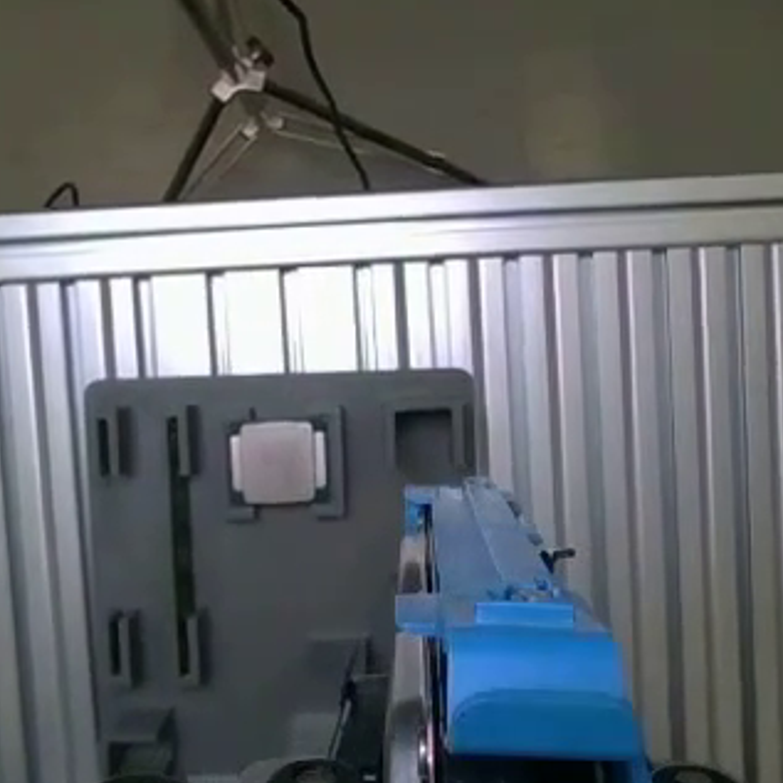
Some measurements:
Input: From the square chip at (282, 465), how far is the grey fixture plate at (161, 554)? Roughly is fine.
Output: The vector from the square chip at (282, 465) to the grey fixture plate at (161, 554) has a length of 8 centimetres.
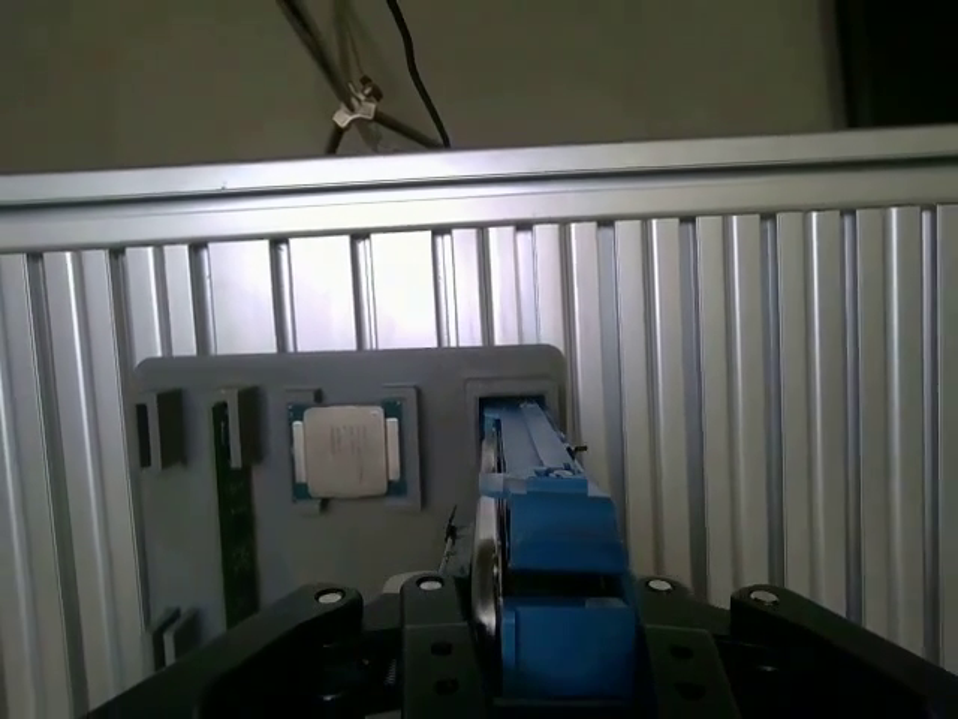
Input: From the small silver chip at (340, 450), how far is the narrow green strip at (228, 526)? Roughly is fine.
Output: The vector from the small silver chip at (340, 450) to the narrow green strip at (228, 526) has a length of 6 centimetres.
